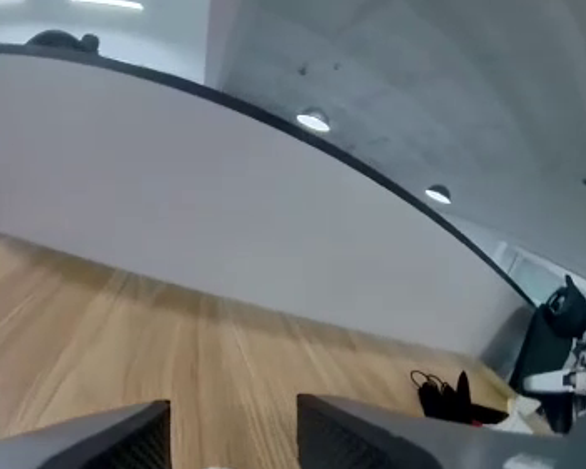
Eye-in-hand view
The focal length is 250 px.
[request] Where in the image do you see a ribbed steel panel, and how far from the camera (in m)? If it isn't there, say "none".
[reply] none
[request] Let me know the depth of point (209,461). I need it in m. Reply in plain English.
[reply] Its depth is about 0.115m.
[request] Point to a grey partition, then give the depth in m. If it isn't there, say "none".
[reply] (187,217), 0.302m
